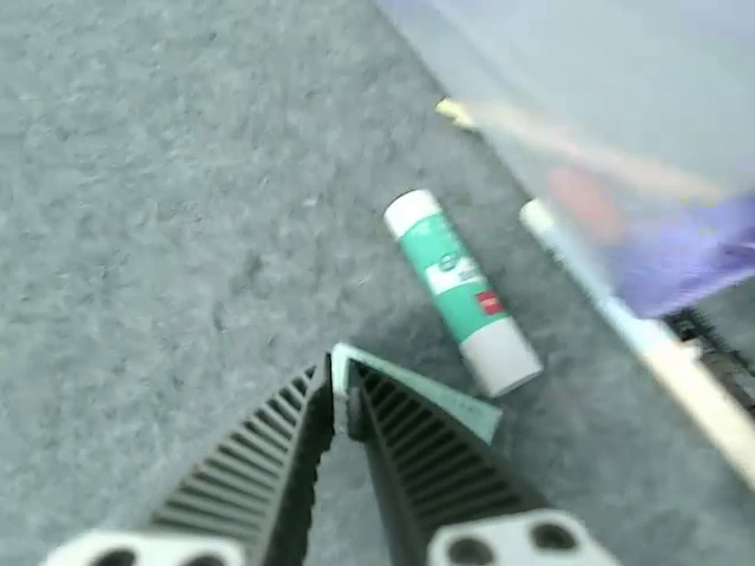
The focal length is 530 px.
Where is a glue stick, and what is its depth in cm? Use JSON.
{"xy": [463, 294], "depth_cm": 18.5}
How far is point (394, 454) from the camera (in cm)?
9.2
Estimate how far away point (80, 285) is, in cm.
21.8
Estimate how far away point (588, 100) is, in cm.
23.7
